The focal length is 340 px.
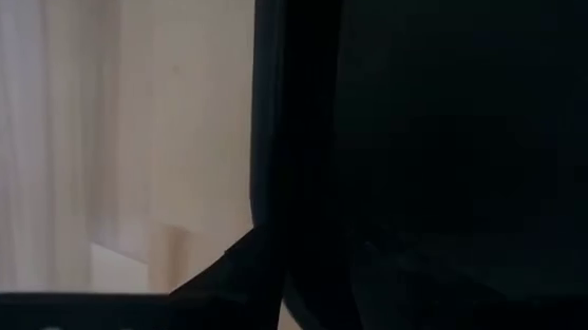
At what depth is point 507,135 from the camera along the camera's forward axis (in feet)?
0.328

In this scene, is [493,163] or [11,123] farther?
[11,123]

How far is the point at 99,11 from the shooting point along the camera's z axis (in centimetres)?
15.1

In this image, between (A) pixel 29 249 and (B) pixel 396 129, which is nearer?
(B) pixel 396 129

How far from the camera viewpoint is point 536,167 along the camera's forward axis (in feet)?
0.324

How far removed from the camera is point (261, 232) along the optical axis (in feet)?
0.286

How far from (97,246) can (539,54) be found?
204mm

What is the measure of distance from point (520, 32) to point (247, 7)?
8.8 centimetres

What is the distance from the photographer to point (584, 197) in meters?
0.096

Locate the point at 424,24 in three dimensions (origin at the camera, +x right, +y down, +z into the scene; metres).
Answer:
(0.039, -0.042, 0.102)

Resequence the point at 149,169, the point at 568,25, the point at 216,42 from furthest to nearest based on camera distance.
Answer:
the point at 149,169, the point at 216,42, the point at 568,25

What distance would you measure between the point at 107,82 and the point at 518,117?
16.3 cm

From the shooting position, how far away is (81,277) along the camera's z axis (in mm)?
187

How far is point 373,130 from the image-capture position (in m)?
0.112

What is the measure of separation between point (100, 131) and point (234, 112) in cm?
7.5

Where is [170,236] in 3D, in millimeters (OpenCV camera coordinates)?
(-58, 33, 157)

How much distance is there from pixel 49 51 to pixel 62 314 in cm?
18.1

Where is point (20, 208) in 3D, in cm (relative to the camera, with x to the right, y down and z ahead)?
(-16.1, 2.6, 19.7)

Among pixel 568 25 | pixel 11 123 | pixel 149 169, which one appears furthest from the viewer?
pixel 11 123

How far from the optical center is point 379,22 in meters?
0.106

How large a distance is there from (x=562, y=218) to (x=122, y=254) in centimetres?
18.3

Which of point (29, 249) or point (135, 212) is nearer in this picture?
point (135, 212)

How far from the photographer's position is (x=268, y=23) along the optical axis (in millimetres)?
113
